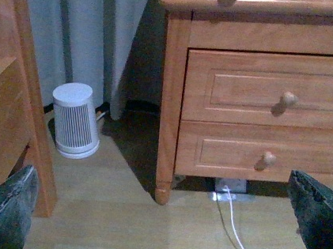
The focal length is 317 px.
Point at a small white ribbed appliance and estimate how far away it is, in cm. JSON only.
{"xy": [75, 119], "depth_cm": 86.7}
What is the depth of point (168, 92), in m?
0.580
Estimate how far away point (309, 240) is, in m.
0.090
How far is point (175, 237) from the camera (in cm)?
69.1
